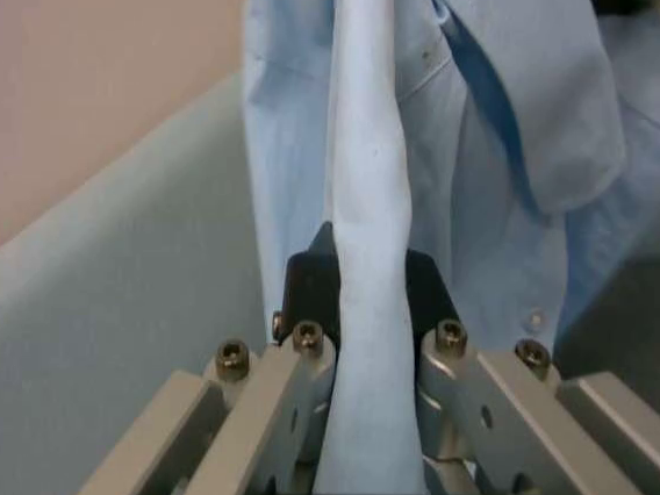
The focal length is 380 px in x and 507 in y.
Depth reading at the surface at (x=71, y=463)?
Answer:
approx. 41.9 centimetres
Need to know if the surface at (x=88, y=321) is further from the camera than the surface at (x=652, y=273). (Y/N)
Answer:
N
I need to know which is nearer the camera, the surface at (x=144, y=385) or the surface at (x=123, y=48).
Answer:
the surface at (x=144, y=385)
